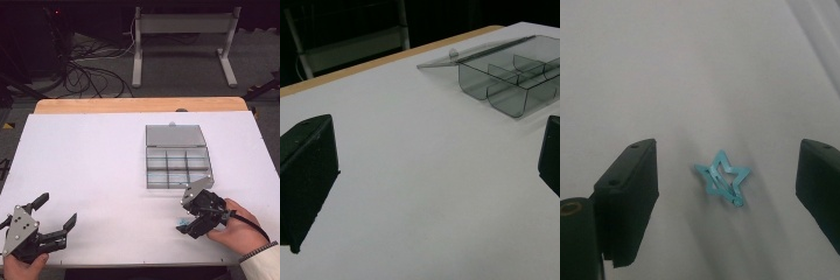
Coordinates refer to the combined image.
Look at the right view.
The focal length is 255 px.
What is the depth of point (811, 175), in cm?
8.8
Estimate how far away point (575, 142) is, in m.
0.138
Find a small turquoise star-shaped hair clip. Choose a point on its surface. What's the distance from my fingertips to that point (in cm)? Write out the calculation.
Where the fingertips would meet: pixel (720, 154), depth ≈ 11.2 cm
Small turquoise star-shaped hair clip: pixel (722, 185), depth ≈ 13.0 cm
Forward = object depth - fingertip depth = 13.0 - 11.2 = 1.8 cm
Right of the fingertips ≈ 0.2 cm
Down from the fingertips ≈ 1.7 cm
Total distance = √(forward² + right² + down²) = √(1.8² + 0.2² + 1.7²) = 2.5 cm
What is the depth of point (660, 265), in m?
0.124
